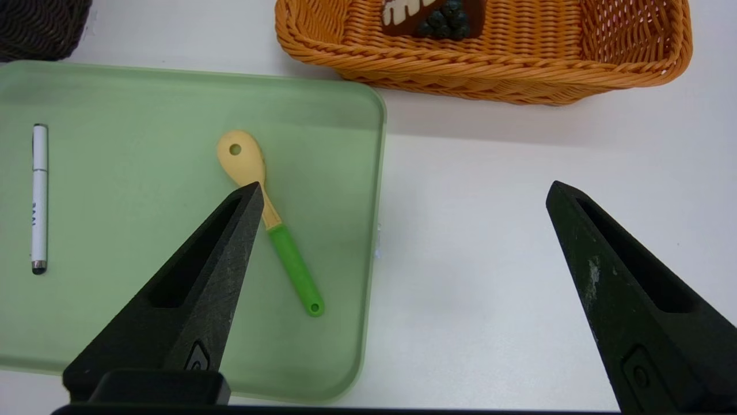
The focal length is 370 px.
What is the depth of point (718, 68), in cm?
35.2
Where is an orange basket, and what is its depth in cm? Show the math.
Position in the image: (489, 70)
Opposite edges: (287, 53), (692, 53)
Apparent size = 692 - 287 = 405 px
True size ~ 28.1 cm
Depth = focal length * true size / apparent size = 370 * 28.1 / 405 = 25.7 cm
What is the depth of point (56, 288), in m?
0.306
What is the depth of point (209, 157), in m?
0.336
